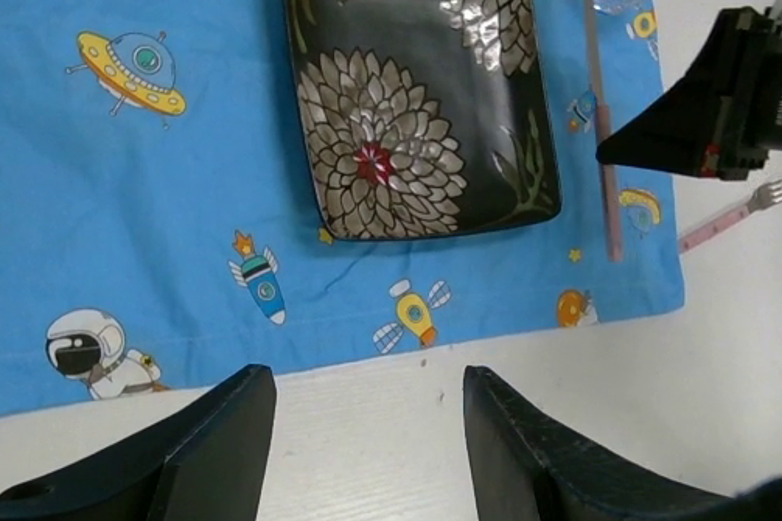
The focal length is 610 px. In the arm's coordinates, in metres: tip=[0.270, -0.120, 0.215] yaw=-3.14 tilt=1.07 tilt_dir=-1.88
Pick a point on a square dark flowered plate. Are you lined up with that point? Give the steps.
Square dark flowered plate: pixel (415, 76)
Going straight down, the gripper lands at: (192, 375)
Gap right in the picture: about 0.135 m
Gap up in the picture: about 0.195 m
Picture right, in the arm's axes = (cos(yaw), sin(yaw)) = (cos(-3.14), sin(-3.14)) = (-1.000, -0.002)
Picture up, in the arm's axes = (-sin(yaw), cos(yaw)) = (0.002, -1.000)
Move = gap right * picture right + gap up * picture up = 0.135 * (-1.000, -0.002) + 0.195 * (0.002, -1.000) = (-0.135, -0.195) m
Target = tip + move = (0.270, -0.120) + (-0.135, -0.195) = (0.135, -0.315) m
Length of the move = sqrt((-0.135)^2 + (-0.195)^2) = 0.237 m
Lined up (within 0.02 m)? 0.237 >= 0.02, so no
